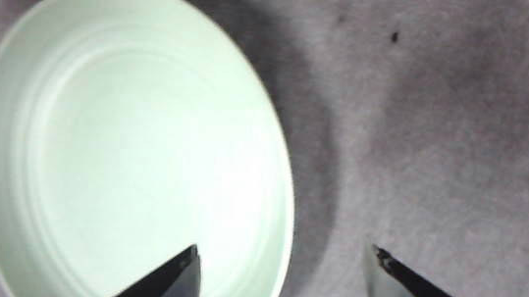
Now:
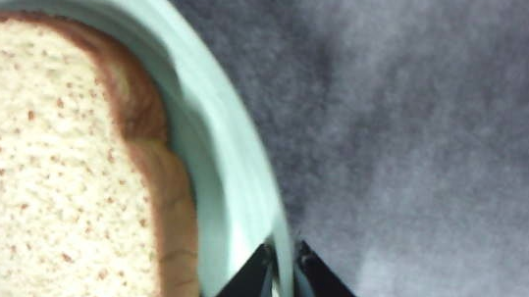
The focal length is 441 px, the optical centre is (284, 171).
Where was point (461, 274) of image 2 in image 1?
out of view
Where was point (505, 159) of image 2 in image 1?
out of view
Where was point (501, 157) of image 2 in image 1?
out of view
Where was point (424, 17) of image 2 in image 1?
out of view
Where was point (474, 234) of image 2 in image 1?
out of view
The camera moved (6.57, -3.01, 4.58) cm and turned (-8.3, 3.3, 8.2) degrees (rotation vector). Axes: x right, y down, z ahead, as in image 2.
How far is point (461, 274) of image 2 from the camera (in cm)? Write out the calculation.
In image 1: out of view, so can't triangulate
Estimated depth ≈ 13.2 cm
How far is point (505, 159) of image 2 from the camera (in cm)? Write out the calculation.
In image 1: out of view, so can't triangulate
Estimated depth ≈ 11.8 cm
